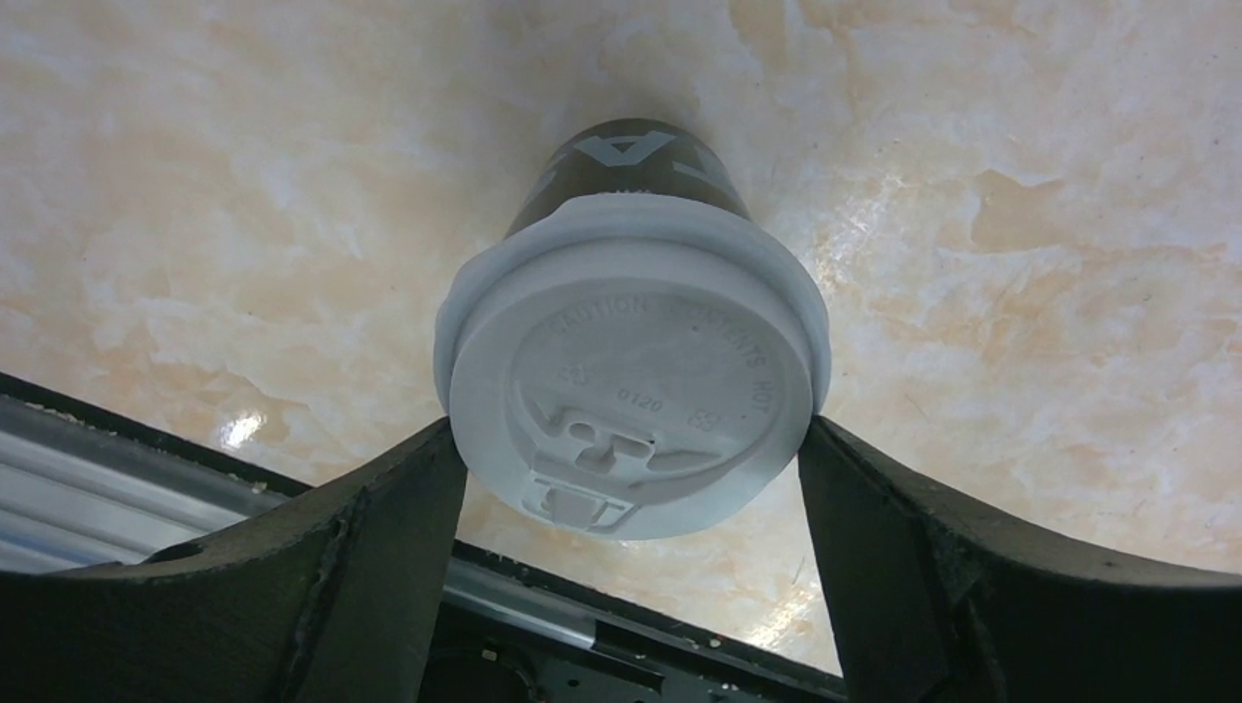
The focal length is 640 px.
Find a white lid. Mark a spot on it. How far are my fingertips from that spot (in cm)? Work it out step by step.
Where the fingertips would meet: at (631, 434), depth ≈ 14.9 cm
White lid: at (631, 358), depth ≈ 12.0 cm
Forward = object depth - fingertip depth = 12.0 - 14.9 = -2.9 cm
Right of the fingertips ≈ 0.0 cm
Down from the fingertips ≈ -1.8 cm
Total distance = sqrt(forward^2 + right^2 + down^2) = sqrt((-2.9)^2 + 0.0^2 + (-1.8)^2) = 3.4 cm
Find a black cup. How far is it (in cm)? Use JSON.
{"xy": [636, 154], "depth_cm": 16.5}
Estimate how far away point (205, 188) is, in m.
0.22
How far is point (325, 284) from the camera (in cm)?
23.5
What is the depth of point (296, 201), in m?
0.22
